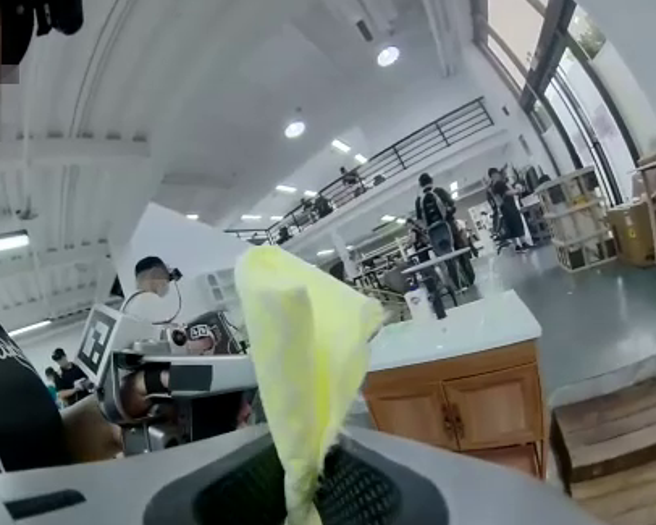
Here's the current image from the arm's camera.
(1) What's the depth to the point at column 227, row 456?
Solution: Approx. 0.06 m.
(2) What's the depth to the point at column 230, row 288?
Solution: Approx. 4.25 m.
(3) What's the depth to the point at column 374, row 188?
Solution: Approx. 6.56 m.
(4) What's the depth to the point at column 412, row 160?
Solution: Approx. 6.09 m.
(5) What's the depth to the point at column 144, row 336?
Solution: Approx. 0.18 m.
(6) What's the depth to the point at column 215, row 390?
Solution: Approx. 0.14 m.
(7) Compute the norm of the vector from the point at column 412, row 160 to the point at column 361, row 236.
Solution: Approx. 2.43 m.
